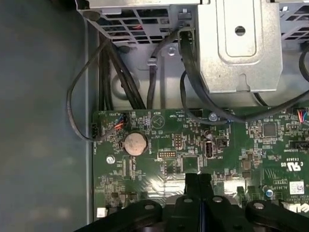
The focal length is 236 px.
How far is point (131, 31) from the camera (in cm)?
18.9
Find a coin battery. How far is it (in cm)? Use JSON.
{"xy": [135, 142], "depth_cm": 20.8}
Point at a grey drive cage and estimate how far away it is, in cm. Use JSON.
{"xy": [239, 18], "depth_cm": 13.8}
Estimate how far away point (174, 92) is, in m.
0.231
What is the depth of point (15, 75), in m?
0.118
